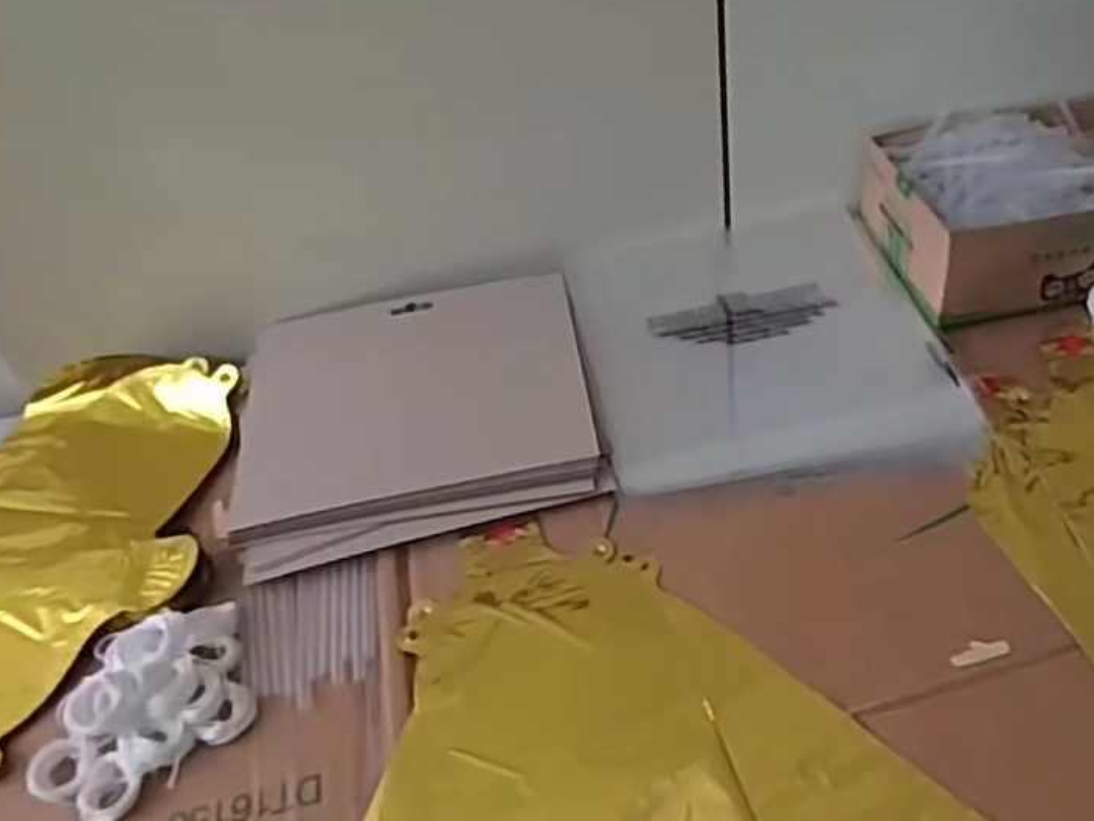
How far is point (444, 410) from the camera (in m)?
0.549
